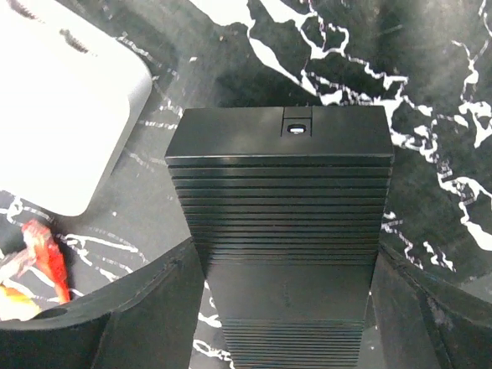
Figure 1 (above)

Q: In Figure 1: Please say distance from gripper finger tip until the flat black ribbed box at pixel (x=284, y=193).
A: Roughly 4.5 centimeters.
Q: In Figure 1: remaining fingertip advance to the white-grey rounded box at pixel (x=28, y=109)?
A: Roughly 1.6 centimeters.
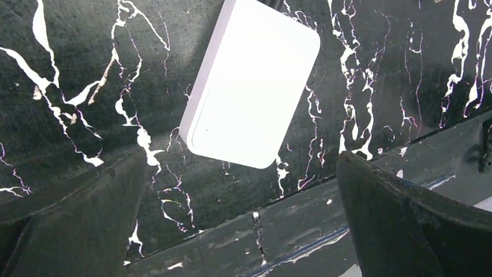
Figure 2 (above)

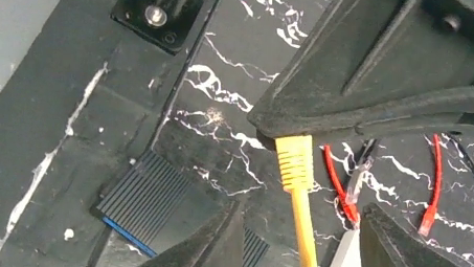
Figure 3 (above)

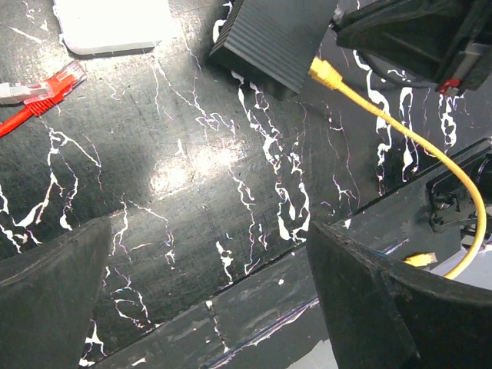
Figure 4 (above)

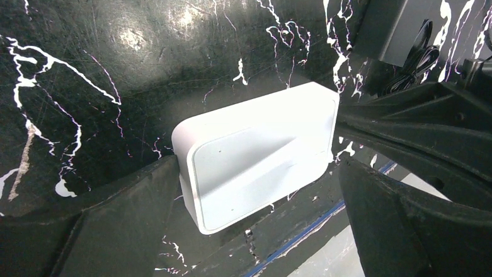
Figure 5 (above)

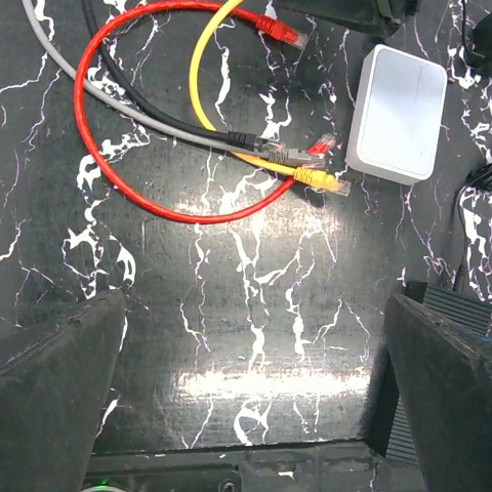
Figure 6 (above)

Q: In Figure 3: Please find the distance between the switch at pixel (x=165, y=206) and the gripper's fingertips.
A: Roughly 27.1 centimeters.
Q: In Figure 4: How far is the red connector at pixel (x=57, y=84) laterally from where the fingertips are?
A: Left 9.6 centimeters.
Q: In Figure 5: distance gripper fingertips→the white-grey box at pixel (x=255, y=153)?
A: Roughly 0.5 centimeters.
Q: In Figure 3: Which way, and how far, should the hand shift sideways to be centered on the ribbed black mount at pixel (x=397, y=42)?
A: Right 4.2 centimeters.
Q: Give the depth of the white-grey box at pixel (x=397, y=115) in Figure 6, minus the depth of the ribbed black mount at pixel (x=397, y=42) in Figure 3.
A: 19.7 centimeters.
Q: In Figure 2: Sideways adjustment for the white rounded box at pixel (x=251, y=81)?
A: Right 0.6 centimeters.
